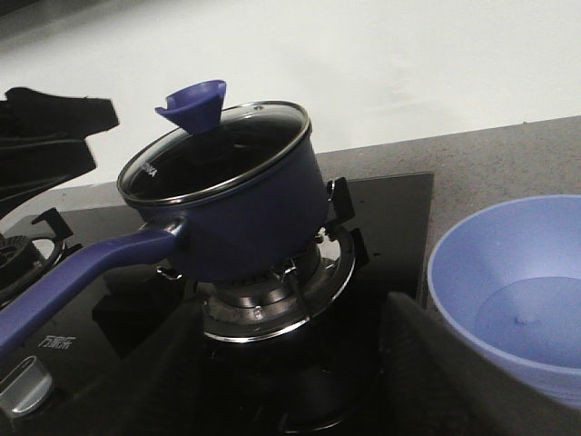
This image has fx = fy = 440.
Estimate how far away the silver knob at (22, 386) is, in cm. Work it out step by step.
True size ≈ 4.0 cm
Edges: (9, 373), (39, 404)
Size in the image = √((39 - 9)² + (404 - 373)²) = 43 px
Distance = focal length × true size / size in the image = 440 × 4.0 / 43 = 40.9 cm
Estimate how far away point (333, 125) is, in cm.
63.5
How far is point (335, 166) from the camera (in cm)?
61.6
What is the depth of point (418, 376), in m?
0.089
